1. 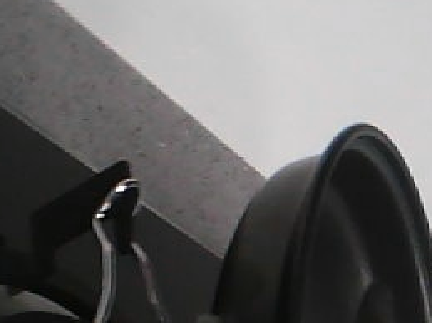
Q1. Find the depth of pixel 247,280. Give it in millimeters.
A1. around 167 mm

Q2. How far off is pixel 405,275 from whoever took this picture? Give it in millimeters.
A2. around 269 mm

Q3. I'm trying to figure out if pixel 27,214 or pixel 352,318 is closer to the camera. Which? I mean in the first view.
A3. pixel 352,318

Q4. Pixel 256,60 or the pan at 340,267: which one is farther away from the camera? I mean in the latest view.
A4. pixel 256,60

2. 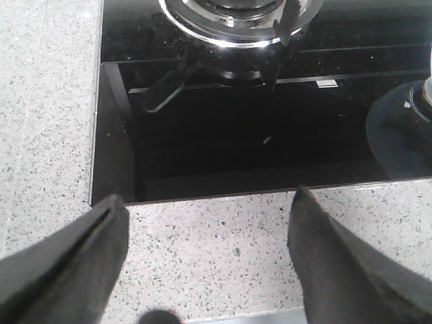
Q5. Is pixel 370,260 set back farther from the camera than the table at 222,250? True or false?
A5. false

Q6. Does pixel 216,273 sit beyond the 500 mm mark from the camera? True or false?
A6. false

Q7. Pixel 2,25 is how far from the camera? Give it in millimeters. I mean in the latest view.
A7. around 342 mm

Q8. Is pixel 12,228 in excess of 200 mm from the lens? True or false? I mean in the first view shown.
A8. true

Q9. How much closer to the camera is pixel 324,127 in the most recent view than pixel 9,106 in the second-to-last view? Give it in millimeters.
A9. 82 mm

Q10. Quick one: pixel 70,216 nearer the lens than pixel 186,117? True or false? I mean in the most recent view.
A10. true

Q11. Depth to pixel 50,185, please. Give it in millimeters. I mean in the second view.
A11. around 263 mm

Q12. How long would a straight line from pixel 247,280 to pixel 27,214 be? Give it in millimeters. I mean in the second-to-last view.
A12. around 206 mm

